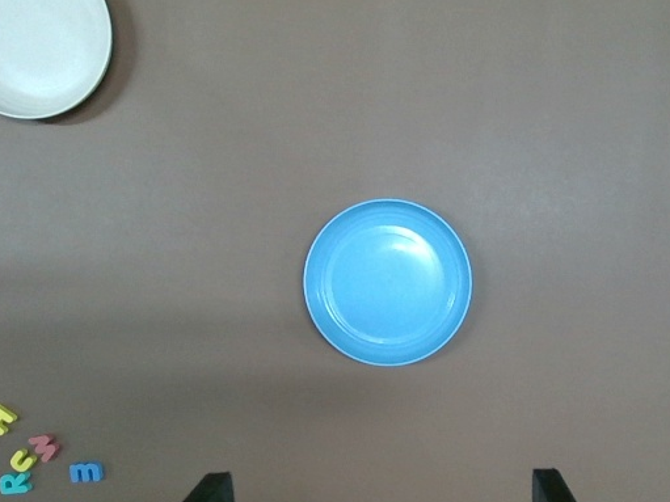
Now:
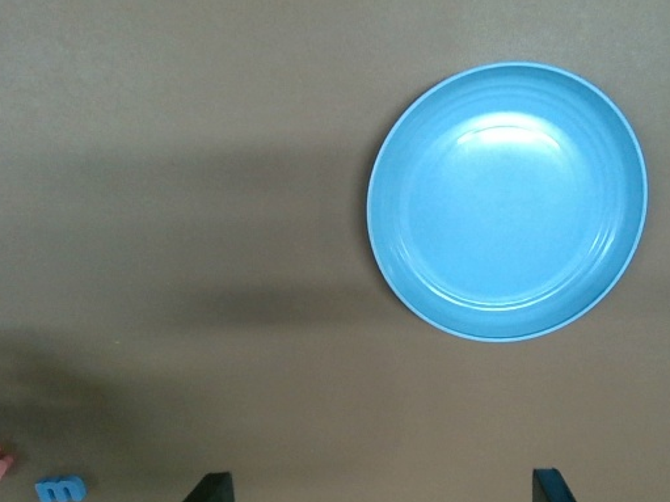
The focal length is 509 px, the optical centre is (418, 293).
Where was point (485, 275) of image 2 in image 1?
[379, 324]
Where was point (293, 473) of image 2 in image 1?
[249, 466]
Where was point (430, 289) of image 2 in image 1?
[344, 330]
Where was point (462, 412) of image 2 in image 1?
[367, 421]
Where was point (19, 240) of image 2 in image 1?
[98, 293]
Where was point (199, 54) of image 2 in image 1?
[219, 192]
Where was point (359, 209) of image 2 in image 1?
[303, 280]
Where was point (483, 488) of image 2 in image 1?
[384, 484]
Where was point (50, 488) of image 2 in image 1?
[79, 469]
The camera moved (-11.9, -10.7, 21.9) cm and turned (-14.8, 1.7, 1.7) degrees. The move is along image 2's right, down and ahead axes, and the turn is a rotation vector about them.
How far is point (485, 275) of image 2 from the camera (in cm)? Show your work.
Match in image 1: (379, 324)
Lens distortion: small
Without the rotation = (379, 324) rotated by (14.8, -1.7, -1.7) degrees = (362, 192)
Parallax in x = 362 - 485 = -123 px
Pixels from centre = 362 - 418 = -56 px
Depth = (focal length * move right - pixels from centre * move ahead) / parallax = (509 * (-11.9) - (-56) * 21.9) / (-123) = (-6057.1 - (-1226.4)) / (-123) = -4830.7 / (-123) = 39.3 cm
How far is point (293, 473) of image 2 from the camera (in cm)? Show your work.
Match in image 1: (249, 466)
Lens distortion: small
Without the rotation = (249, 466) rotated by (14.8, -1.7, -1.7) degrees = (244, 334)
Parallax in y = 334 - 473 = -139 px
Pixels from centre = 334 - 293 = 41 px
Depth = (focal length * move down - pixels from centre * move ahead) / parallax = (509 * (-10.7) - 41 * 21.9) / (-139) = (-5446.3 - 897.9) / (-139) = -6344.2 / (-139) = 45.6 cm
